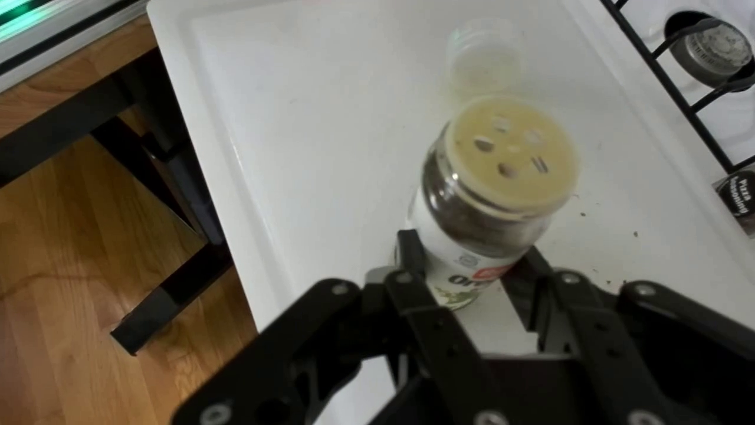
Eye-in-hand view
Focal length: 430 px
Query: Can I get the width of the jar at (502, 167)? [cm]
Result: about 6 centimetres
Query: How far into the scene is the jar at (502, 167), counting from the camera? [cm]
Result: about 12 centimetres
